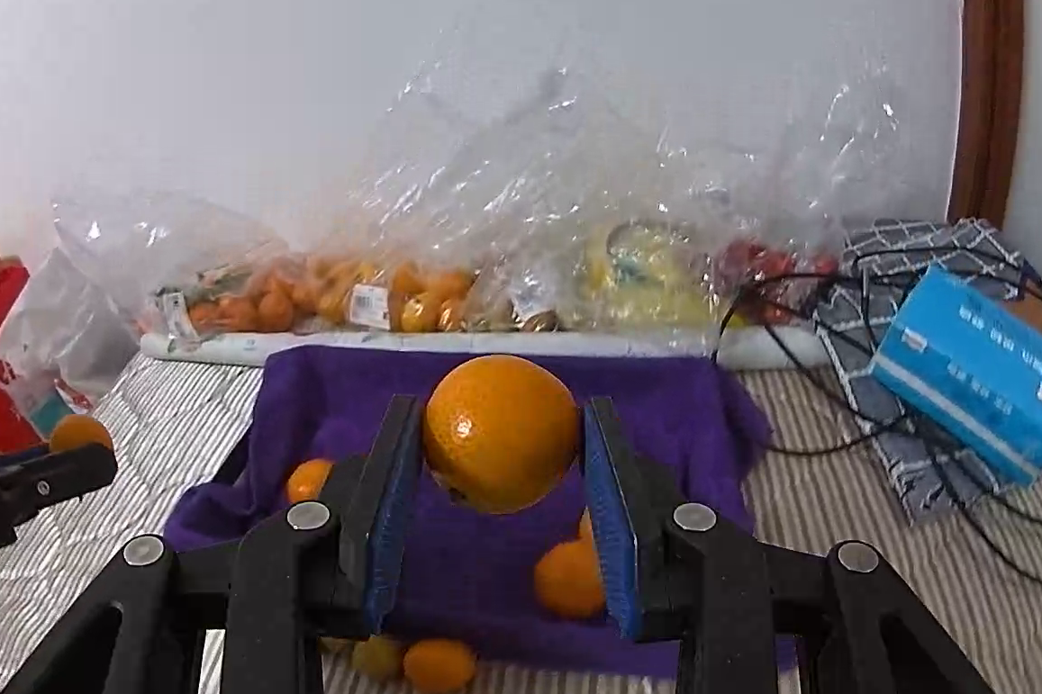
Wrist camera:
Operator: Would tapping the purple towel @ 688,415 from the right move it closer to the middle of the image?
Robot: yes
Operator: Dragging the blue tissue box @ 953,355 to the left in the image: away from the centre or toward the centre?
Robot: toward the centre
